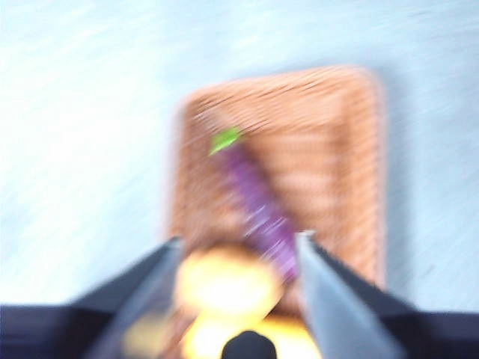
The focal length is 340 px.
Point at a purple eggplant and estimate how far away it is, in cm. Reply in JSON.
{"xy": [270, 229], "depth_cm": 28.9}
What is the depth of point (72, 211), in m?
0.464
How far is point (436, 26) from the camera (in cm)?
31.2
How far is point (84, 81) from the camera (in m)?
0.507
